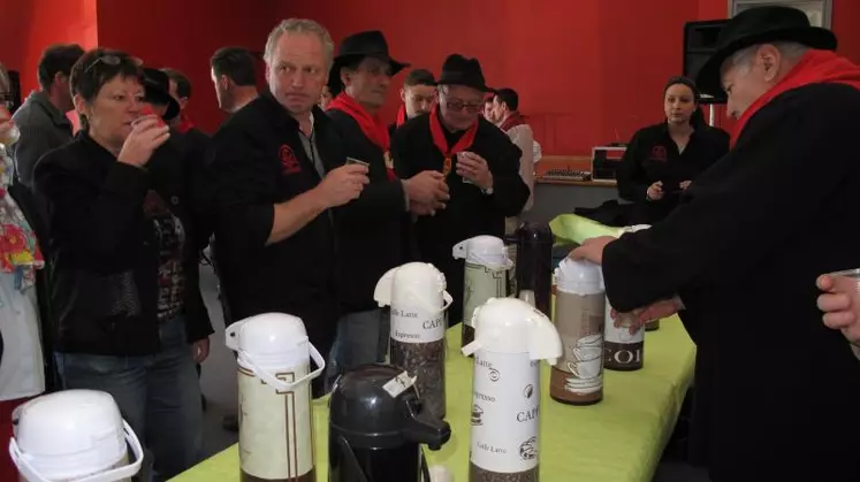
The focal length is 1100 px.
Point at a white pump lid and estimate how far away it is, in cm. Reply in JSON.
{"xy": [514, 330], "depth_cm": 219.4}
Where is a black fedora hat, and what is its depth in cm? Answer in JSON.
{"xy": [761, 33], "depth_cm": 263.5}
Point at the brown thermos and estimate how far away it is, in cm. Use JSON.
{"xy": [579, 334], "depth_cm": 269.3}
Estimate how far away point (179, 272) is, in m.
3.334
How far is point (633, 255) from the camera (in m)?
2.621
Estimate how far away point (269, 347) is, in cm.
206.4
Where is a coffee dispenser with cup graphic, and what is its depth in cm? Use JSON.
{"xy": [418, 327], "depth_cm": 251.3}
